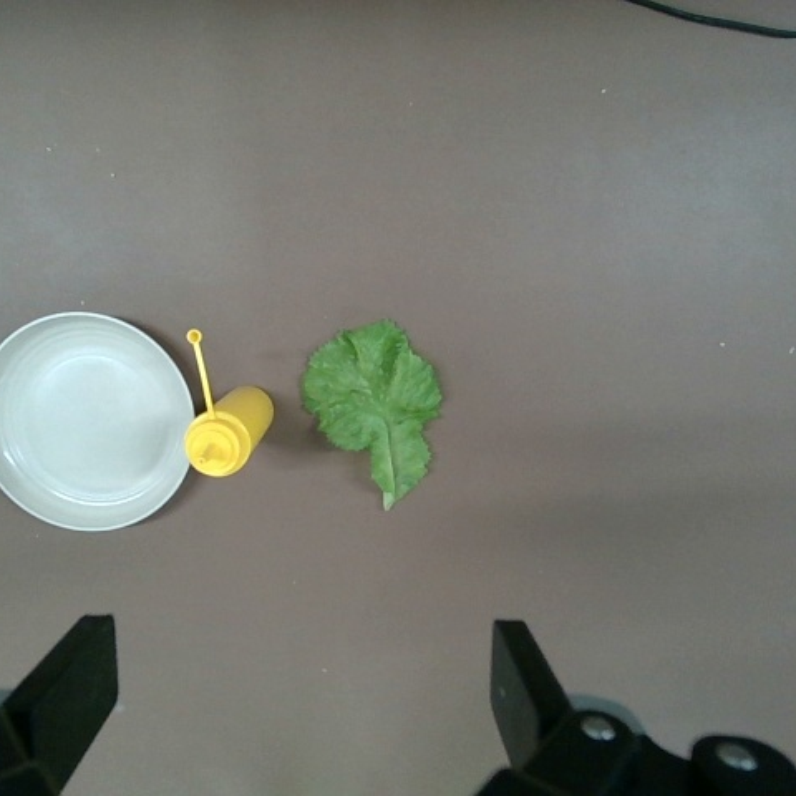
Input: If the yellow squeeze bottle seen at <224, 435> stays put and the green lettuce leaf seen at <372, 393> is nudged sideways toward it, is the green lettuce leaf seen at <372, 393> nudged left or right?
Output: left
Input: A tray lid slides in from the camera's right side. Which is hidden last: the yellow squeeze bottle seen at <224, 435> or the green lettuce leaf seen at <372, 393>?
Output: the yellow squeeze bottle
